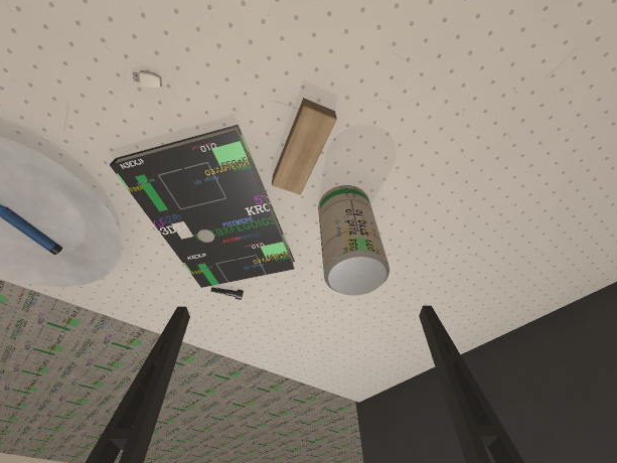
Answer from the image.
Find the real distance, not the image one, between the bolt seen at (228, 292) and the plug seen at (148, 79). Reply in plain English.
The 3D distance between the bolt seen at (228, 292) and the plug seen at (148, 79) comes to 0.315 m.
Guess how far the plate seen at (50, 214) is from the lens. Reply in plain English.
From the viewpoint of this photo, the plate seen at (50, 214) is 0.404 m away.
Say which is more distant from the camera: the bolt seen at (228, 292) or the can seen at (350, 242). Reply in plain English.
Out of the bolt seen at (228, 292) and the can seen at (350, 242), the one further from the camera is the bolt.
